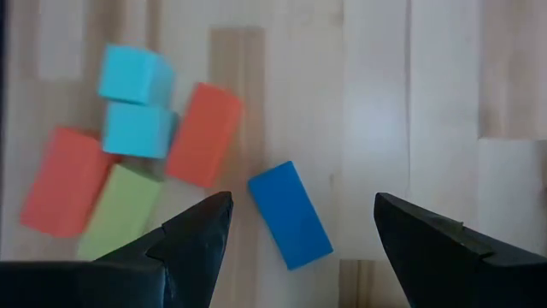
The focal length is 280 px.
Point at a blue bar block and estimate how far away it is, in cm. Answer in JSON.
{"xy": [276, 187], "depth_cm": 16.7}
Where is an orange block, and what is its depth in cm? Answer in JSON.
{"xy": [77, 163], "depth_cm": 15.5}
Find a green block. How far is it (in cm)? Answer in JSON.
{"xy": [130, 195], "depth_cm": 16.8}
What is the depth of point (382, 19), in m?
0.182
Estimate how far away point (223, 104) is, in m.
0.168
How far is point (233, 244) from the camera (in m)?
0.181
